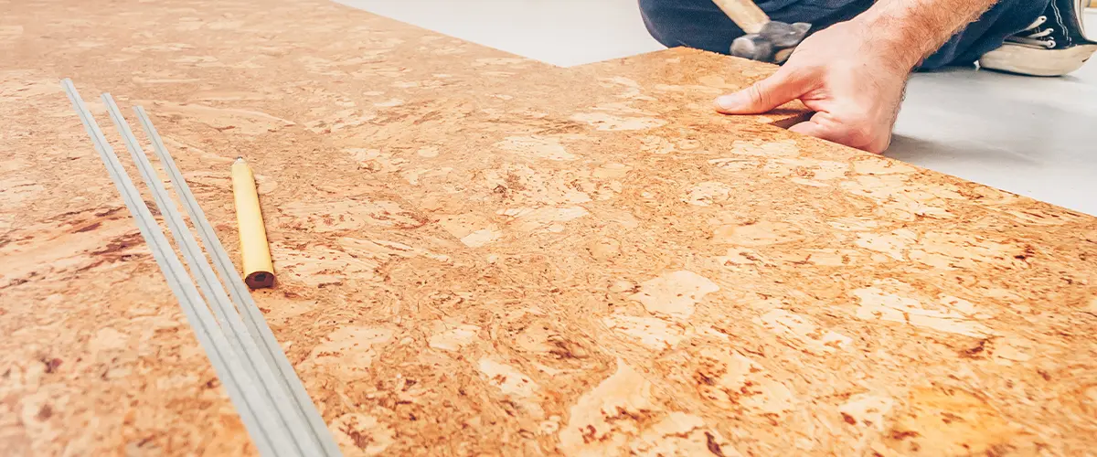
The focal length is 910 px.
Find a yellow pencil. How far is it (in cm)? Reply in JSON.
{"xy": [251, 228], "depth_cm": 69.3}
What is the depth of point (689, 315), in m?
0.626
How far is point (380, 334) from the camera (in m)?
0.604
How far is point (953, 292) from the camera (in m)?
0.643
